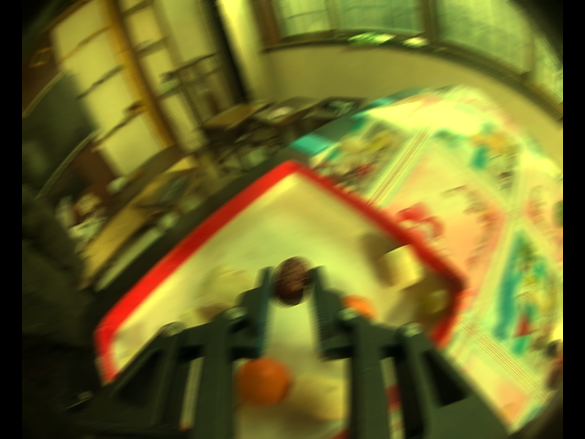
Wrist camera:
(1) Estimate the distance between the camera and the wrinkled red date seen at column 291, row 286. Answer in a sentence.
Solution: The range from the camera to the wrinkled red date seen at column 291, row 286 is 110 mm.
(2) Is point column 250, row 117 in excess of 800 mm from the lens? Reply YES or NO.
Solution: YES
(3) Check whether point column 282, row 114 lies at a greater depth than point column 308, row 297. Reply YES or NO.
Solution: YES
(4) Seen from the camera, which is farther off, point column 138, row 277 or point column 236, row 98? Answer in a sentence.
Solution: Between point column 138, row 277 and point column 236, row 98, the object deeper in the scene is point column 236, row 98.
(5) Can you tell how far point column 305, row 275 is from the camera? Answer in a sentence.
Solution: Point column 305, row 275 appears at a camera distance of 115 mm.
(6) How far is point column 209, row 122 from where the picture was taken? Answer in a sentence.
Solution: In camera coordinates, point column 209, row 122 has a depth of 1289 mm.
